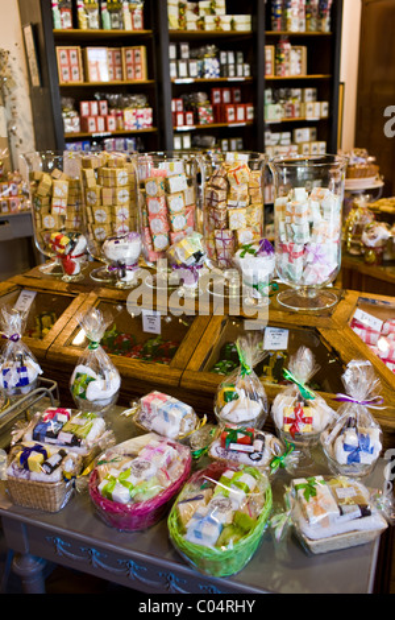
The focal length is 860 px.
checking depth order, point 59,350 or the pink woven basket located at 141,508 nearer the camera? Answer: the pink woven basket located at 141,508
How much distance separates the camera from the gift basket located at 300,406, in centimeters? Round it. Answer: 174cm
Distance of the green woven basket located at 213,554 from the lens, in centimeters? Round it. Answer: 148cm
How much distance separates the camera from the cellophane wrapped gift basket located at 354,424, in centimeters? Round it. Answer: 169cm
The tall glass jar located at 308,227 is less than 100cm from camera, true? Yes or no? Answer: no
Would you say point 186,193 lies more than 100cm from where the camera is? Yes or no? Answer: yes
